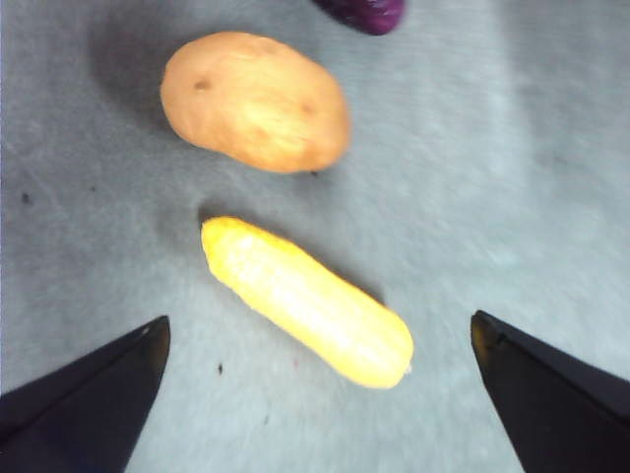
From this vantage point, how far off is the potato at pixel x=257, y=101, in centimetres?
~20.2 cm.
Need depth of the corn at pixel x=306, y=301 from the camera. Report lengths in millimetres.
~221 mm.
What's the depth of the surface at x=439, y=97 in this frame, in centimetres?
~31.1 cm.
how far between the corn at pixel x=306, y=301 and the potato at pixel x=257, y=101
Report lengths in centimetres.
~9.7 cm.
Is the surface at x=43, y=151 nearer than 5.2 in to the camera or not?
Nope.
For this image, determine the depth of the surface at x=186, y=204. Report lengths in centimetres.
~23.8 cm.
